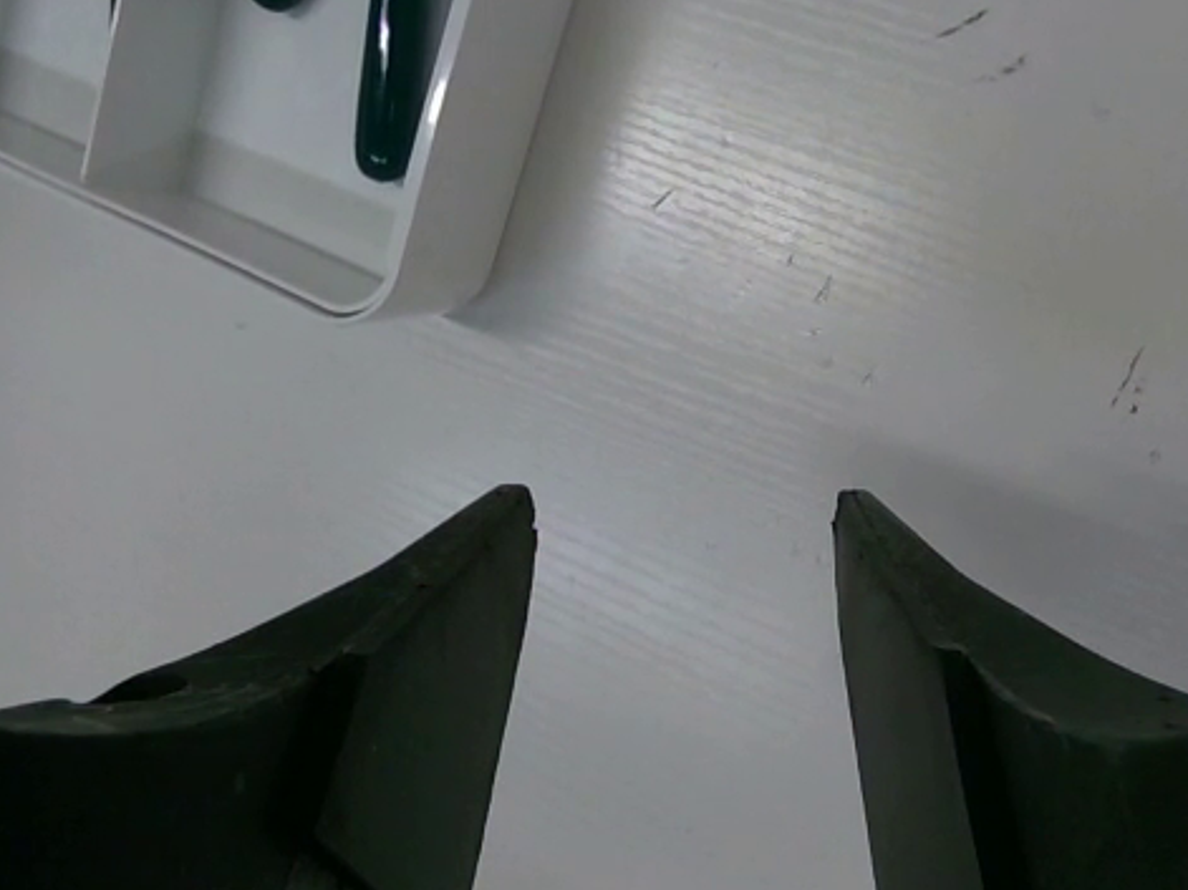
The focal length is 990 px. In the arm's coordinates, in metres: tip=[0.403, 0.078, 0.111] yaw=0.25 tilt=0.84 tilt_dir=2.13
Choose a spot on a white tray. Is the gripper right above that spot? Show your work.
White tray: at (195, 114)
Where the gripper would land: (827, 431)
Error right in the image ≈ -0.185 m
Error up in the image ≈ 0.085 m
Image right, in the arm's axes = (cos(yaw), sin(yaw)) = (cos(0.25), sin(0.25)) = (0.969, 0.247)
Image up, in the arm's axes = (-sin(yaw), cos(yaw)) = (-0.247, 0.969)
Move = error right * image right + error up * image up = -0.185 * (0.969, 0.247) + 0.085 * (-0.247, 0.969) = (-0.200, 0.037) m
Goal = tip + move = (0.403, 0.078) + (-0.200, 0.037) = (0.203, 0.115) m
Distance to move = sqrt((-0.200)^2 + 0.037^2) = 0.203 m
Lined up (within 0.02 m)? 0.203 >= 0.02, so no
